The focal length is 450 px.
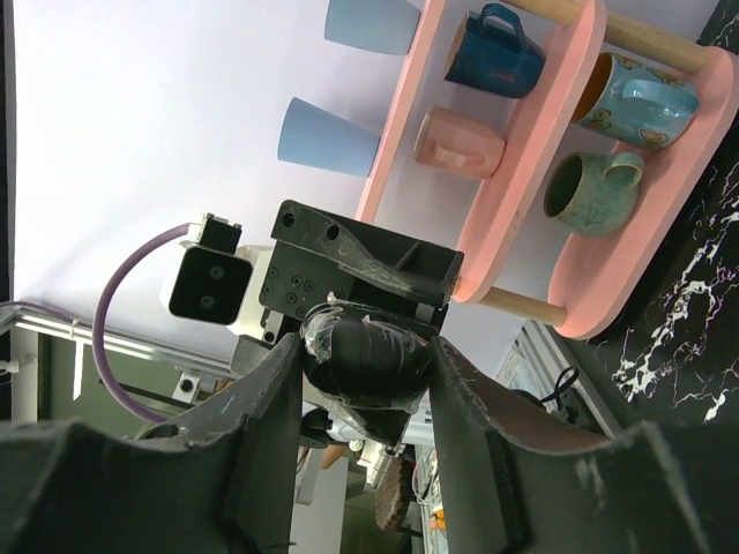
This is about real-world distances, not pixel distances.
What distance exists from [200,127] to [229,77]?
0.088 m

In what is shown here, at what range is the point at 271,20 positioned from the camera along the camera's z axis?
62.0 centimetres

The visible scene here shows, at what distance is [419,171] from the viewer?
28.13 inches

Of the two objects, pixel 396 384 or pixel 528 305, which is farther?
pixel 528 305

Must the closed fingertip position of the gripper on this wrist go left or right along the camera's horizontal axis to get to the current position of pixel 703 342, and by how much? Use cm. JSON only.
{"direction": "right", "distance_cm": 33.4}

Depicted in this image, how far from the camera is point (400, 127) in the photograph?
1.580 feet

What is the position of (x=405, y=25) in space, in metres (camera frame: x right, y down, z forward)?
(0.038, -0.303, 0.531)

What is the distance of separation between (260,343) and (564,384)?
1.632 feet

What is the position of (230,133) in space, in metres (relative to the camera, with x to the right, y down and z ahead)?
(-0.220, -0.227, 0.689)

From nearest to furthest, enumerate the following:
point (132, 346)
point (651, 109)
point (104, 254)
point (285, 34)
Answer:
point (651, 109) → point (285, 34) → point (104, 254) → point (132, 346)

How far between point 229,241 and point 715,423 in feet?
1.491

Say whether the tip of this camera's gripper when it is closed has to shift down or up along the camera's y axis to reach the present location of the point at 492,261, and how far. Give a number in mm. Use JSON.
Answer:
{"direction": "up", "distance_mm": 44}

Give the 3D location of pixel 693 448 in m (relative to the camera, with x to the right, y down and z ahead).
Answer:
(0.023, 0.012, 0.033)

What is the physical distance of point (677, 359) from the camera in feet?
1.563

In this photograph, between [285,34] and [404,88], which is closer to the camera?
[404,88]

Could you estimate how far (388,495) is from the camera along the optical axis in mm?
1829

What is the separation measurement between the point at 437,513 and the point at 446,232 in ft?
2.356

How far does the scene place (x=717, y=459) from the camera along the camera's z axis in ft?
0.105

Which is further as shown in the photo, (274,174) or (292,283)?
(274,174)

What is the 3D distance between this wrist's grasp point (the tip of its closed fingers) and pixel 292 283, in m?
0.106

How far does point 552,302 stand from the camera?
0.701 m

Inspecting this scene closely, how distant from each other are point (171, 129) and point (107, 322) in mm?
398

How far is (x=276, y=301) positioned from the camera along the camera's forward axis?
248mm

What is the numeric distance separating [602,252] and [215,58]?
60.7 centimetres

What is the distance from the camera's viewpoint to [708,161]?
491mm

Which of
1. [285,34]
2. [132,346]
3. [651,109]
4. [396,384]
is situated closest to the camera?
[396,384]

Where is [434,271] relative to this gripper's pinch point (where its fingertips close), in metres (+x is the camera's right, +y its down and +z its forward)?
(0.032, -0.024, 0.075)
